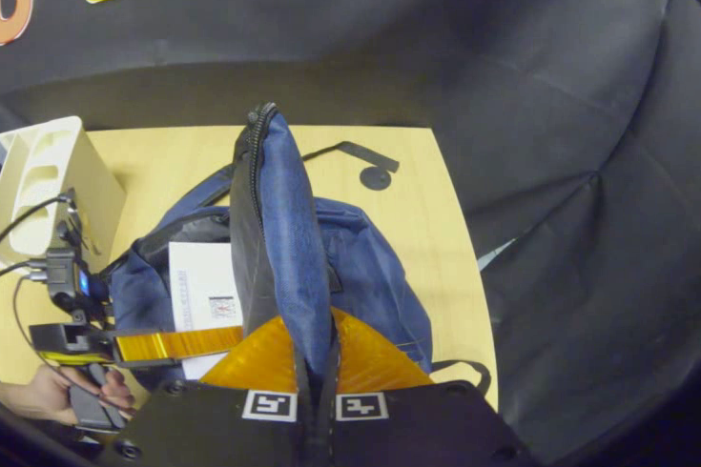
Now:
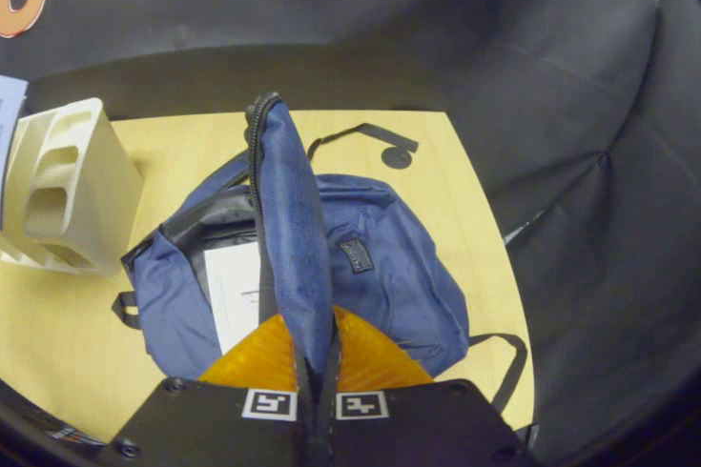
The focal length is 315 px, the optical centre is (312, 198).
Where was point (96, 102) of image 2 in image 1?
[76, 120]
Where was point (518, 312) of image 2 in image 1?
[486, 337]
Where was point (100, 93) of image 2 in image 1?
[84, 106]
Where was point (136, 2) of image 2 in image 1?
[117, 15]
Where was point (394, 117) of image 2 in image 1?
[377, 134]
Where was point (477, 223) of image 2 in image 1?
[452, 247]
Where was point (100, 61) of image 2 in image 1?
[84, 73]
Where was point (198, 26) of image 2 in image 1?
[178, 40]
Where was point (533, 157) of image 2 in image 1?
[520, 176]
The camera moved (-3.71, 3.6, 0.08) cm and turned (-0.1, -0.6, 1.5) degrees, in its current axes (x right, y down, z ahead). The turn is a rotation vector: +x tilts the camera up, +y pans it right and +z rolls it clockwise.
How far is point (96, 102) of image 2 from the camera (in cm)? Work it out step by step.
Same point in image 1: (76, 120)
Lens distortion: too large to triangulate
Estimated depth ≈ 37.0 cm
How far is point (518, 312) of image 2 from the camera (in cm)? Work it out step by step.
Same point in image 1: (486, 337)
Lens distortion: too large to triangulate
Estimated depth ≈ 35.3 cm
